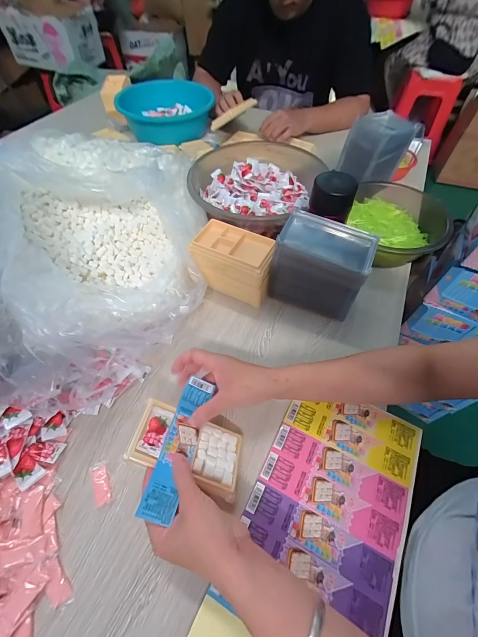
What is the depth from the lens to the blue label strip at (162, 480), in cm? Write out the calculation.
Edge pixels: (207, 381), (152, 522)
True size across the line of sight ≈ 17.9 cm
Apparent size = √((207 − 152)² + (522 − 381)²) = 151 px
Focal length ≈ 290 px
Depth = focal length × true size ÷ apparent size = 290 × 17.9 ÷ 151 = 34.4 cm
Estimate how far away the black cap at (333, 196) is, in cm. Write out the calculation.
Edge pixels: (340, 171), (325, 218)
True size across the line of sight ≈ 7.8 cm
Apparent size = √((340 − 325)² + (218 − 171)²) = 49 px
Depth = focal length × true size ÷ apparent size = 290 × 7.8 ÷ 49 = 46.2 cm
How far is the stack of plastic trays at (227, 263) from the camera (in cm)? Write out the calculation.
Edge pixels: (189, 246), (269, 274)
True size across the line of sight ≈ 14.9 cm
Apparent size = √((269 − 189)² + (274 − 246)²) = 85 px
Depth = focal length × true size ÷ apparent size = 290 × 14.9 ÷ 85 = 50.8 cm
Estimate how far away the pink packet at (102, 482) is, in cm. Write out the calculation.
Edge pixels: (98, 463), (105, 505)
True size across the line of sight ≈ 5.3 cm
Apparent size = √((105 − 98)² + (505 − 463)²) = 43 px
Depth = focal length × true size ÷ apparent size = 290 × 5.3 ÷ 43 = 35.7 cm
